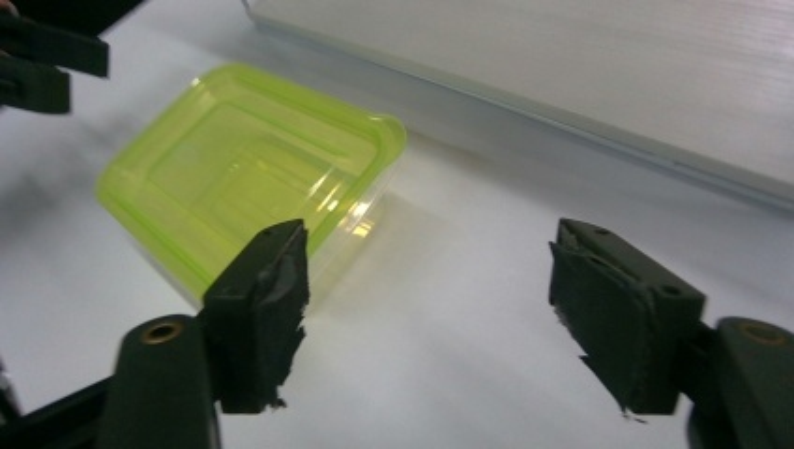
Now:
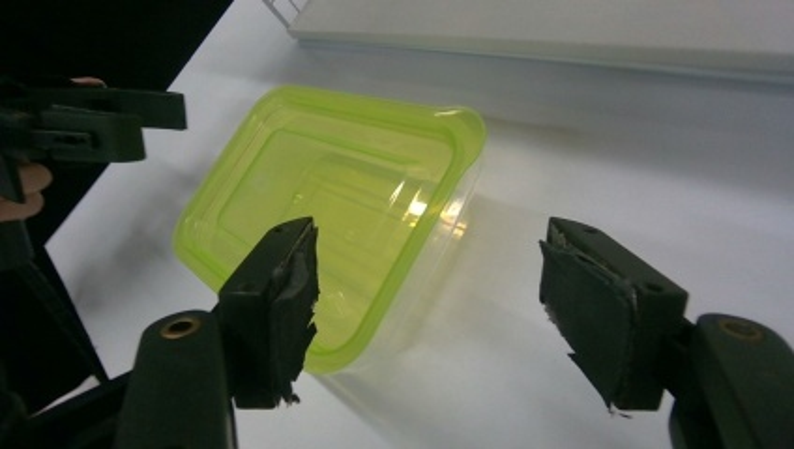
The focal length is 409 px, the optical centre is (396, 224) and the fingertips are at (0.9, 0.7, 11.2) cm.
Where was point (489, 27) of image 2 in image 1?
[426, 56]
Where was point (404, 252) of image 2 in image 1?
[318, 230]
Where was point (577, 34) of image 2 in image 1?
[493, 80]
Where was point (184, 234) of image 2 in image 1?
[109, 181]
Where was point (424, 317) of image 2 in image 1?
[329, 290]
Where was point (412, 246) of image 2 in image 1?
[327, 227]
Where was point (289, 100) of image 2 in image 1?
[239, 77]
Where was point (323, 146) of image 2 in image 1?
[262, 126]
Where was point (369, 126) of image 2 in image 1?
[309, 116]
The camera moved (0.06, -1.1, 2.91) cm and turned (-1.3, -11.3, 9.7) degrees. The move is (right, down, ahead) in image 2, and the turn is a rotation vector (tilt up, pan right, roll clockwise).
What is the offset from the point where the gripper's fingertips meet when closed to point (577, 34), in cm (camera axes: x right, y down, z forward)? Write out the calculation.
Same point in image 1: (493, 80)
Lens distortion: small, but the point shifts too little to triangulate reliably
Depth ≈ 19.1 cm
Right of the camera ≈ 8.6 cm
Down from the camera ≈ -9.0 cm
Offset = (right, down, depth) - fingertips = (8.6, -9.0, 19.1) - (0.9, 0.7, 11.2) = (7.7, -9.7, 7.9) cm
Would the fingertips close on that exact spot? no
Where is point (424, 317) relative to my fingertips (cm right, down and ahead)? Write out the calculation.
Same point in image 1: (329, 290)
Lens distortion: small
Without the rotation = (329, 290) rotated by (1.3, 11.3, -9.7) degrees = (421, 283)
Parallax in y = 283 - 317 = -34 px
Pixels from centre = 283 - 224 = 59 px
Depth = (focal length * move down - pixels from centre * move ahead) / parallax = (409 * (-1.1) - 59 * 2.91) / (-34) = (-449.9 - 171.69) / (-34) = -621.59 / (-34) = 18.3 cm
Right of the camera = (x - centre x) * depth / focal length = (424 - 396) * 18.3 / 409 = 1.3 cm
Down from the camera = (y - centre y) * depth / focal length = (317 - 224) * 18.3 / 409 = 4.2 cm
Offset = (right, down, depth) - fingertips = (1.3, 4.2, 18.3) - (0.9, 0.7, 11.2) = (0.4, 3.5, 7.1) cm
Would the fingertips close on that exact spot? no
